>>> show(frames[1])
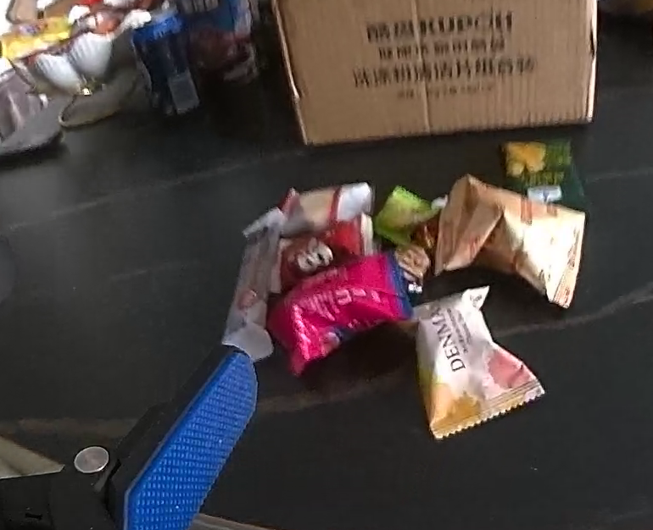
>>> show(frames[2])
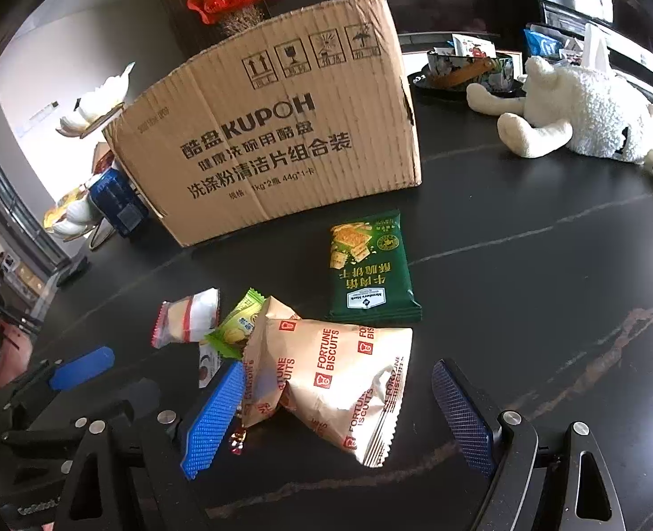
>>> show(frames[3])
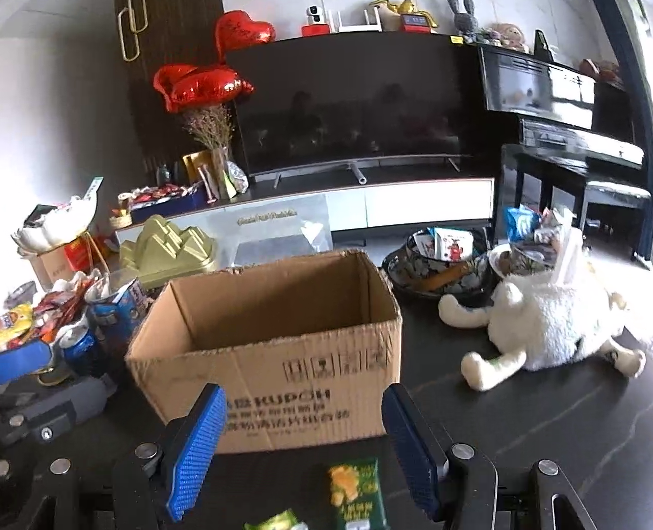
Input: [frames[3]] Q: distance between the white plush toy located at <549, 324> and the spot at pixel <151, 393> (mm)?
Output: roughly 435 mm
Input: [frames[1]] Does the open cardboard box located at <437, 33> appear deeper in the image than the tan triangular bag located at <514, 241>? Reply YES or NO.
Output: YES
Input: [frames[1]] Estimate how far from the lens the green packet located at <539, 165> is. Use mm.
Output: roughly 319 mm
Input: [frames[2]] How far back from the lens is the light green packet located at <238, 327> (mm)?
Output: roughly 158 mm
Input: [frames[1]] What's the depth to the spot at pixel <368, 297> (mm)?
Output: roughly 246 mm
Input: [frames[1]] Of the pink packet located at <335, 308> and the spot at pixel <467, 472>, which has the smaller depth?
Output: the spot at pixel <467, 472>
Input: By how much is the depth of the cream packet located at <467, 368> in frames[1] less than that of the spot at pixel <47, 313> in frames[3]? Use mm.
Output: 175 mm
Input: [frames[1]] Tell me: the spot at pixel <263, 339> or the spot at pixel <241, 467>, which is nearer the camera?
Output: the spot at pixel <241, 467>
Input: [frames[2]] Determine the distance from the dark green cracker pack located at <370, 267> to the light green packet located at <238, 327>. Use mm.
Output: roughly 88 mm
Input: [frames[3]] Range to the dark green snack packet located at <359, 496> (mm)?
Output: roughly 227 mm
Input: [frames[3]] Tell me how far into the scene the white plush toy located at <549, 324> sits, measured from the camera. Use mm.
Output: roughly 304 mm
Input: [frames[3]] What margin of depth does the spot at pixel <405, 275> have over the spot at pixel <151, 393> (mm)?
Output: roughly 307 mm
